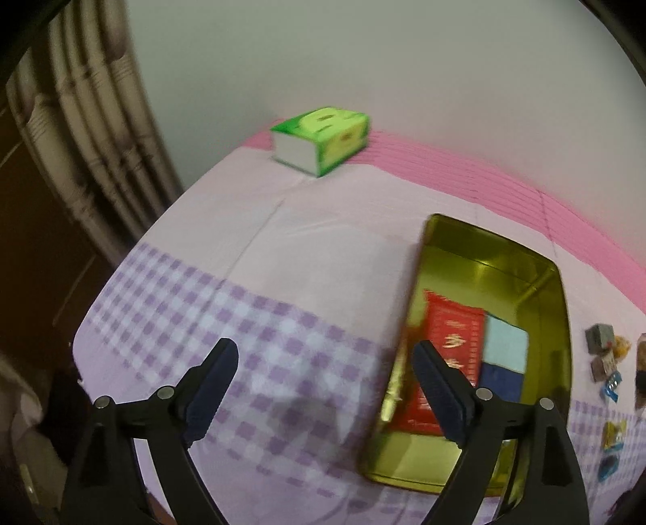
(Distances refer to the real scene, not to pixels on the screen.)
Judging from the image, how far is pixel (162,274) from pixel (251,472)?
0.239 metres
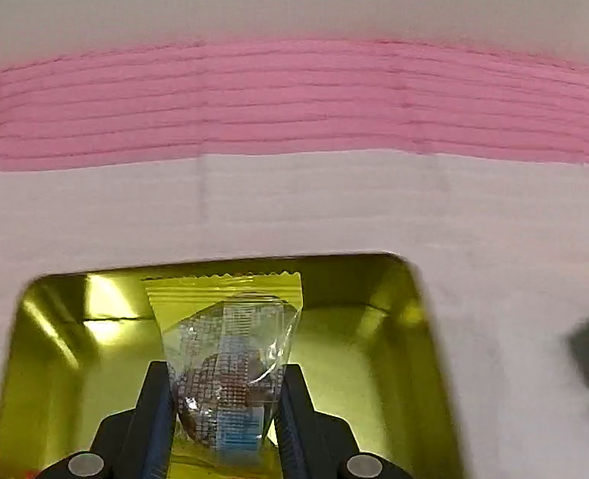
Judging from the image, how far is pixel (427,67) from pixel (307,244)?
0.223 metres
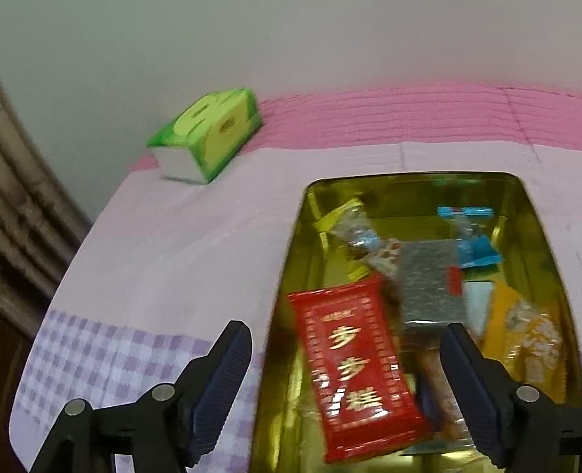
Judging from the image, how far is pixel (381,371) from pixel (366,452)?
0.049 metres
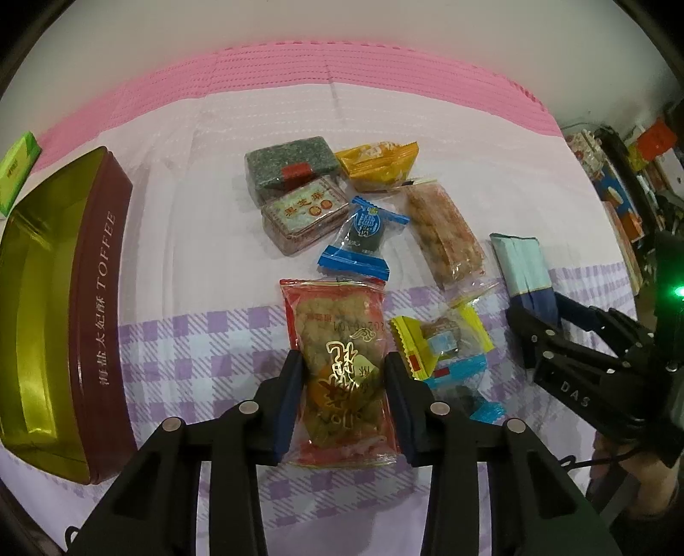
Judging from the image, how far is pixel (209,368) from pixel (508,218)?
0.280 metres
